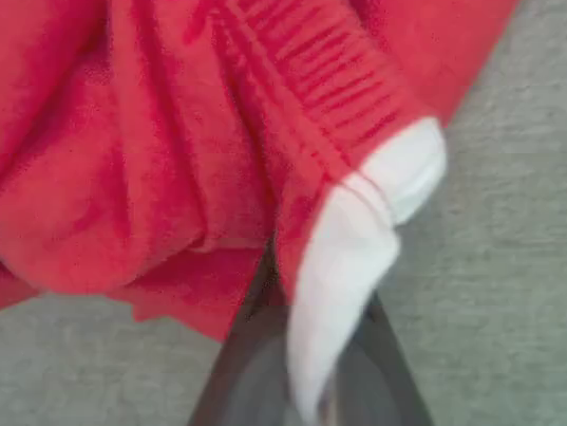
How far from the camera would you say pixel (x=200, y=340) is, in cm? approximately 10.9 cm
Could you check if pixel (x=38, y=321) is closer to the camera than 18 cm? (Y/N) Y
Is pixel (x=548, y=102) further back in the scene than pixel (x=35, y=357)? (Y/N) N
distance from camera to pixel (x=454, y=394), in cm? approximately 9.4 cm
